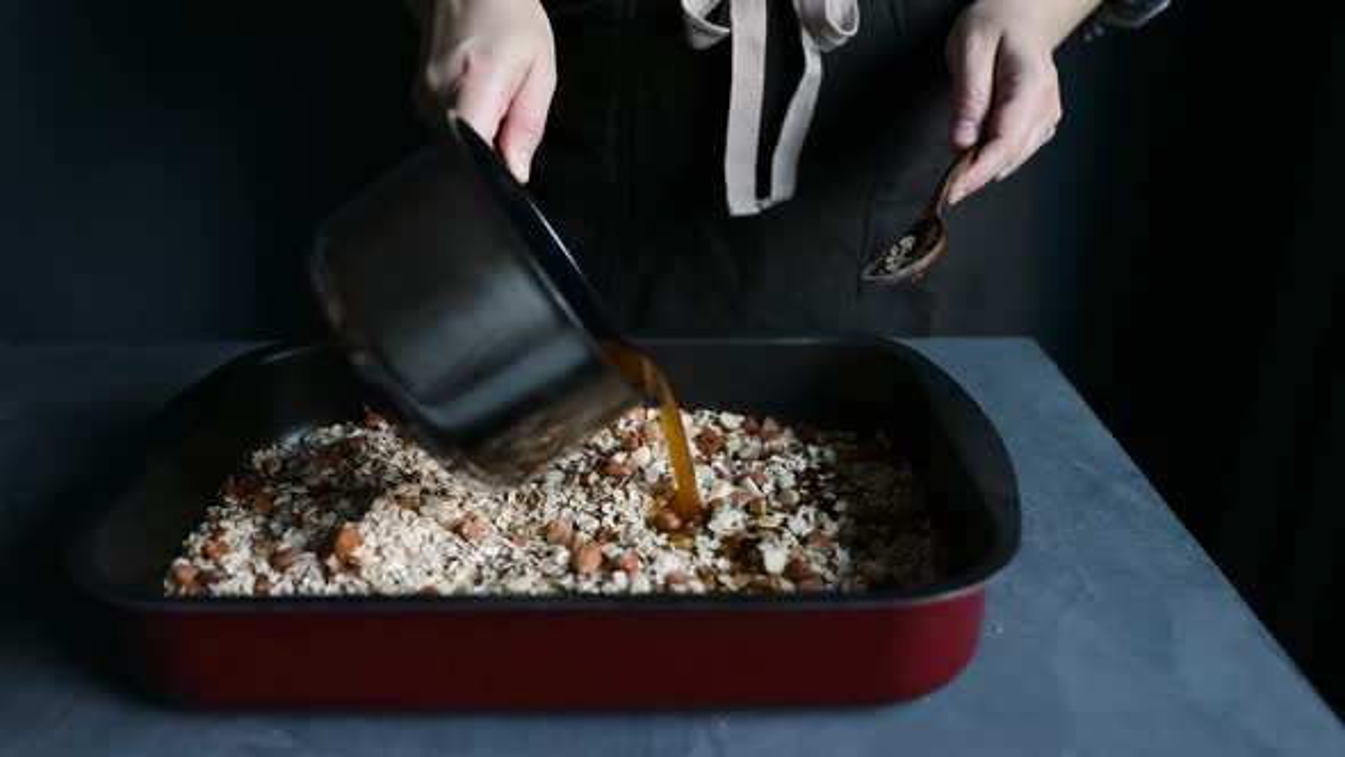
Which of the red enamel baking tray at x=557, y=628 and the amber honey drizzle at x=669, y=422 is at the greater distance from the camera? amber honey drizzle
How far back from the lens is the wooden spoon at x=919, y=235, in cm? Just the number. 91.6
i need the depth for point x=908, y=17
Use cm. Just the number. 99.9
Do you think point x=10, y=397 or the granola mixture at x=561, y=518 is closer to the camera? granola mixture at x=561, y=518
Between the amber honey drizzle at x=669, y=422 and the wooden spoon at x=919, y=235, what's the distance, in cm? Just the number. 18.8
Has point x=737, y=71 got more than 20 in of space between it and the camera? Yep.
